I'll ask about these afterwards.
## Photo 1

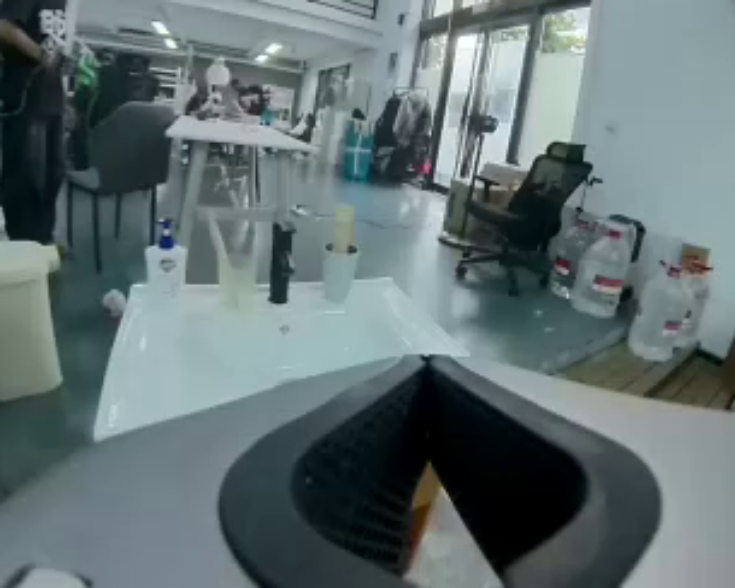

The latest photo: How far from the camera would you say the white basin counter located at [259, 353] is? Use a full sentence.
From where the picture was taken, the white basin counter located at [259, 353] is about 0.66 m away.
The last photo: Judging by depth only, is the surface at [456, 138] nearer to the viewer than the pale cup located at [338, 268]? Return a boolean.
False
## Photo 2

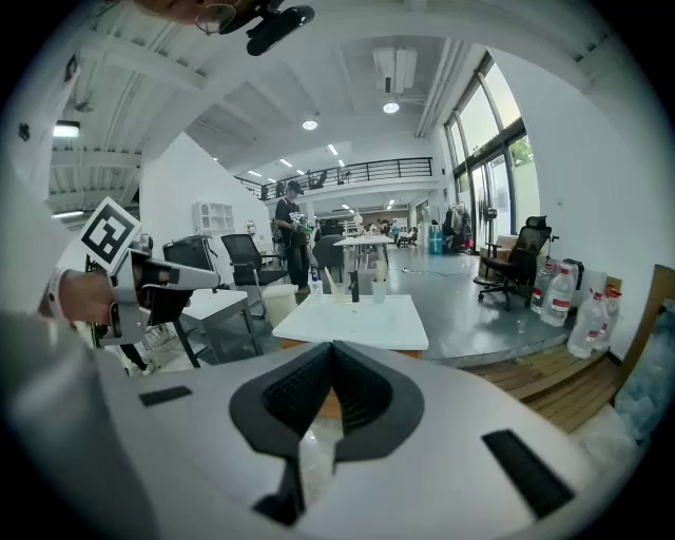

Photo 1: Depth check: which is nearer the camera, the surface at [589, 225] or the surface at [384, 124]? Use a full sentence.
Between the surface at [589, 225] and the surface at [384, 124], the one that comes first in depth is the surface at [589, 225].
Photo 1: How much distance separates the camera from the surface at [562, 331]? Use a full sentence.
The range from the camera to the surface at [562, 331] is 1.78 m.
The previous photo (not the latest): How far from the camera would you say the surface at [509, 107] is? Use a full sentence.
The surface at [509, 107] sits 3.48 m from the camera.
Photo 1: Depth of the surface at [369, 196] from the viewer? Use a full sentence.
Measured from the camera, the surface at [369, 196] is 4.15 m away.
